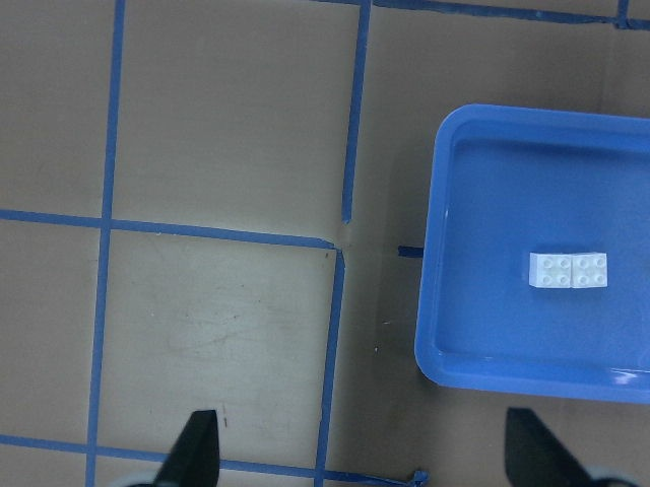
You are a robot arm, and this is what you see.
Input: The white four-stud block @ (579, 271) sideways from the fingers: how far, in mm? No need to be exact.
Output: 227 millimetres to the right.
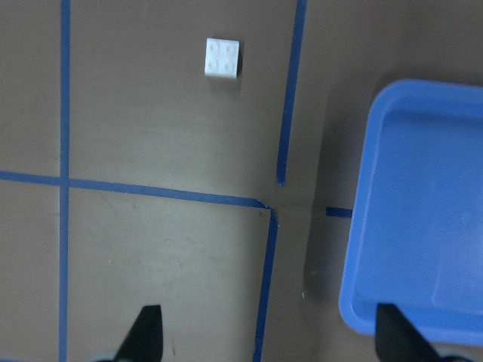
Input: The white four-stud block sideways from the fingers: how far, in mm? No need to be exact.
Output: 35 millimetres to the left.
